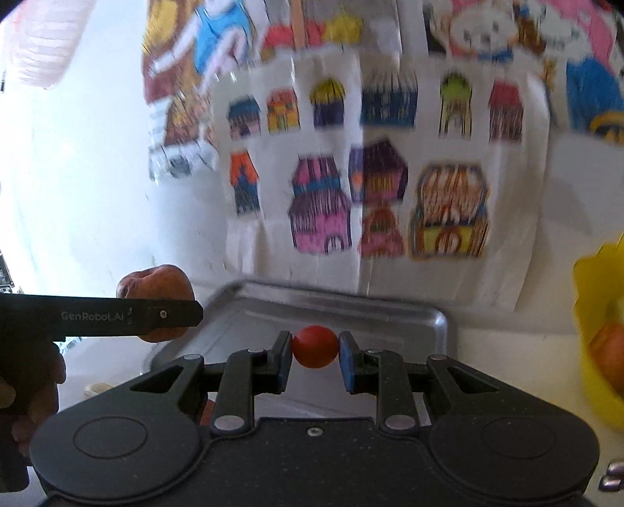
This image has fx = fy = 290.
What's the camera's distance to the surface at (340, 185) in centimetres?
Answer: 29.9
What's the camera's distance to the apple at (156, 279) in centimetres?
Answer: 18.6
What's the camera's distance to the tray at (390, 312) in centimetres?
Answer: 32.6
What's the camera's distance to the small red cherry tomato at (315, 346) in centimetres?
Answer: 13.2
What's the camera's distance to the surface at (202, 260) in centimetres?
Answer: 43.5
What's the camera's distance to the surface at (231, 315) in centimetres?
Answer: 36.4
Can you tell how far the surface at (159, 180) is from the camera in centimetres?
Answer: 39.8
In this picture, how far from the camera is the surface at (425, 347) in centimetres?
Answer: 28.2
